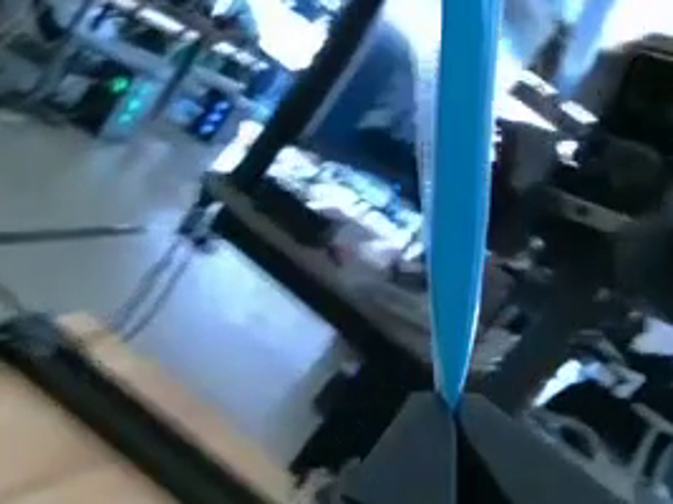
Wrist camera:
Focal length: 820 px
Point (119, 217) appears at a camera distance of 4.2 m.
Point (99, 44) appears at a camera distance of 5.0 m.
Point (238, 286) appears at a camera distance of 4.2 m.
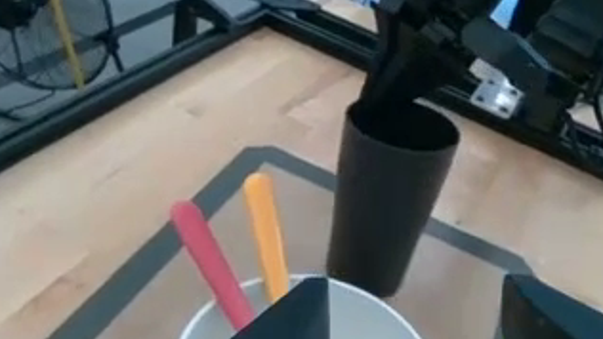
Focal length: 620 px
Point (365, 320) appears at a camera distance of 0.4 m.
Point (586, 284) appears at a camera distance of 0.5 m.
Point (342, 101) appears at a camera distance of 0.7 m.
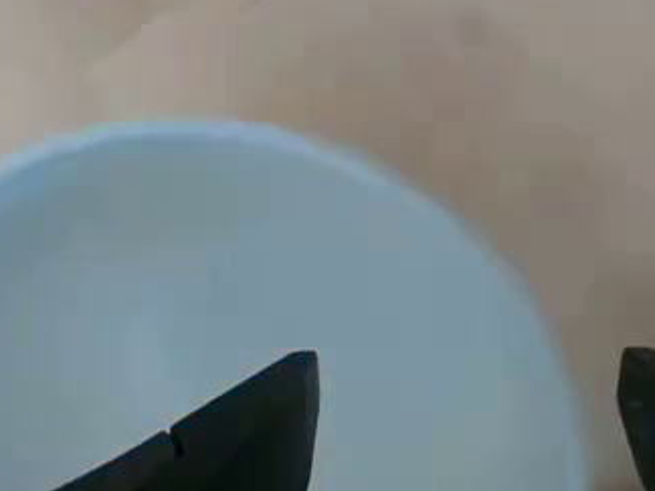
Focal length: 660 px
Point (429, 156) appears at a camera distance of 0.2 m.
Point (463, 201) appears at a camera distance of 0.2 m.
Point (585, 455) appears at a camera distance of 0.2 m.
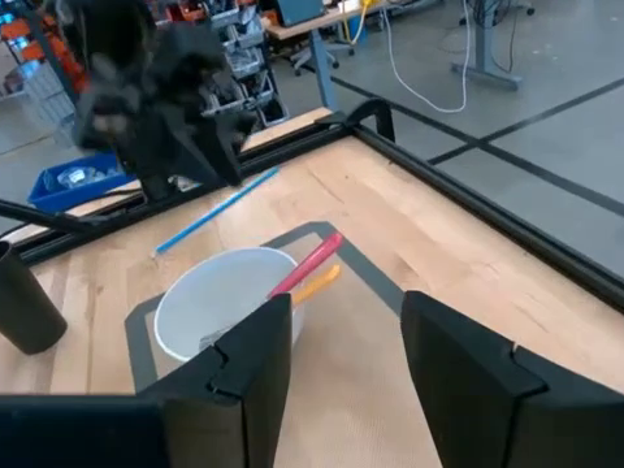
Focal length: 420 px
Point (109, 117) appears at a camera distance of 0.3 m.
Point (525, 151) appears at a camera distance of 2.2 m.
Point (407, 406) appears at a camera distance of 0.4 m.
